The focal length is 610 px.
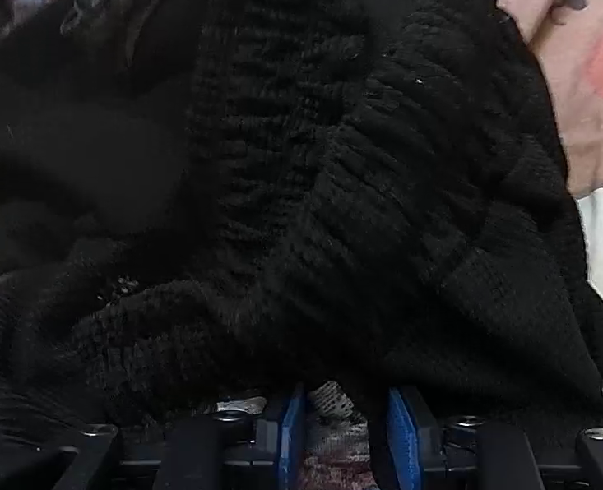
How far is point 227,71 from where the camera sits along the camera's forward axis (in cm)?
14.0

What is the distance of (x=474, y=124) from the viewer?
0.129 m

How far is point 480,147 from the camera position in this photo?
0.128m

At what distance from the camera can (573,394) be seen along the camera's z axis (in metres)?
0.107

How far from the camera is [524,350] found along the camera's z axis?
10.6cm

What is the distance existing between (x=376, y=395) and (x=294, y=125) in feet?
0.203

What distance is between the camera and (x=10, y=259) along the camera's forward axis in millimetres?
207

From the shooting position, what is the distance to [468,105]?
0.127m

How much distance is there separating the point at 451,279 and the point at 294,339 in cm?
3.2

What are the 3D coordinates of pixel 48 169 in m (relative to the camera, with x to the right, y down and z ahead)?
(-0.087, -0.025, 0.196)

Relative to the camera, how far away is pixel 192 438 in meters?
0.087

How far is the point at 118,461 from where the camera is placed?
0.270 ft

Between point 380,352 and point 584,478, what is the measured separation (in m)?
0.049

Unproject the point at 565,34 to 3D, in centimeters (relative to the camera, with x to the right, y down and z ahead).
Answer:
(10.4, -8.5, 21.9)

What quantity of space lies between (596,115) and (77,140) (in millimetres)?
182

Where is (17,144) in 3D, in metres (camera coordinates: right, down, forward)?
(-0.103, -0.036, 0.205)
